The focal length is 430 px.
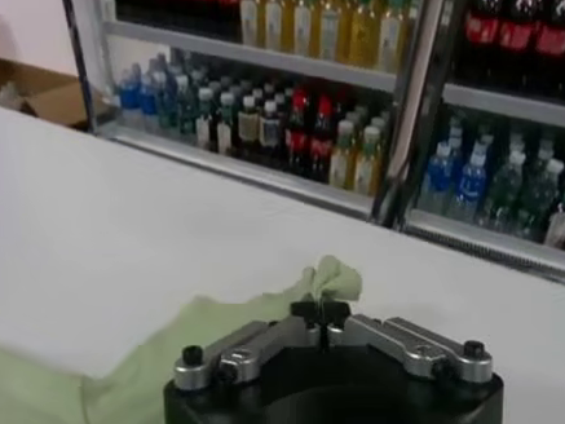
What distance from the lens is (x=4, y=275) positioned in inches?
12.07

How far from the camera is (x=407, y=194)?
1.063 meters

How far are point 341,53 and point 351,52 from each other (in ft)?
0.079

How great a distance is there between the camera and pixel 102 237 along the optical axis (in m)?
0.344

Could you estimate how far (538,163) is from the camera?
3.126 feet

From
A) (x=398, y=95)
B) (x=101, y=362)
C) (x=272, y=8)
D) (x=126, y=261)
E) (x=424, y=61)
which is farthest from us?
(x=272, y=8)

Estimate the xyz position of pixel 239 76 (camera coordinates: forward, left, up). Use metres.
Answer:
(1.380, 0.133, 0.430)

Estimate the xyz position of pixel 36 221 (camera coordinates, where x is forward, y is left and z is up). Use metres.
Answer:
(0.358, 0.198, -0.008)

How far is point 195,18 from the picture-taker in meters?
1.166

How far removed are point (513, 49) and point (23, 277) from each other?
94.2cm

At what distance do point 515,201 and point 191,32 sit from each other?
935 mm

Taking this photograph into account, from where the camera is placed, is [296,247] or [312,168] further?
[312,168]

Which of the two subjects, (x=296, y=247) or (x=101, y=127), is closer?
(x=296, y=247)

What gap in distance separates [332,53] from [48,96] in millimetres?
1618

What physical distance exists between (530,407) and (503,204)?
34.39 inches

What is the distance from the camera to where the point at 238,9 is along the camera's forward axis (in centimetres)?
109.7

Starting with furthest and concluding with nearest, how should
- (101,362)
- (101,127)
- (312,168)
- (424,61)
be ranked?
(101,127)
(312,168)
(424,61)
(101,362)

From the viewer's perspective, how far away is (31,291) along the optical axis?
296 millimetres

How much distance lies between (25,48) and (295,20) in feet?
6.514

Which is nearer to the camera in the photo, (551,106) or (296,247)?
(296,247)

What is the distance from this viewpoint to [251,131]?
1.225 metres

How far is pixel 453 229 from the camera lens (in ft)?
3.412

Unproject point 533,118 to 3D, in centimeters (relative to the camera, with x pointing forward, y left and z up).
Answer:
(87.8, -53.4, 20.0)
